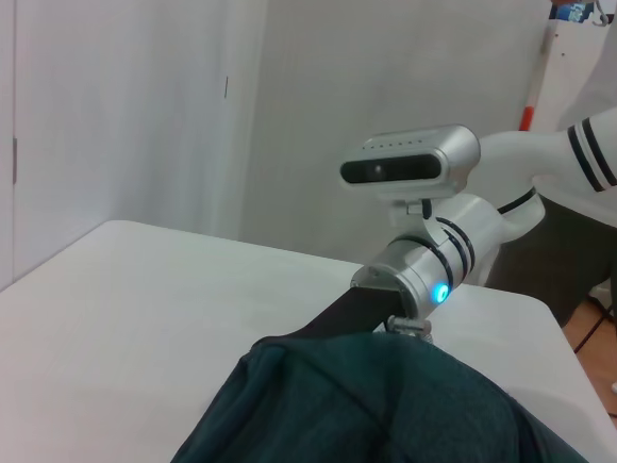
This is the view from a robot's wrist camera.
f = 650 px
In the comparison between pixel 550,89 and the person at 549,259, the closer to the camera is the person at 549,259.
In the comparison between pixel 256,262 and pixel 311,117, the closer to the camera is pixel 256,262.
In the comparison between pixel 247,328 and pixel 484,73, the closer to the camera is pixel 247,328.
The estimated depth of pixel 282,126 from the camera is 1.6 meters.
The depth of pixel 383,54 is 1.6 meters.
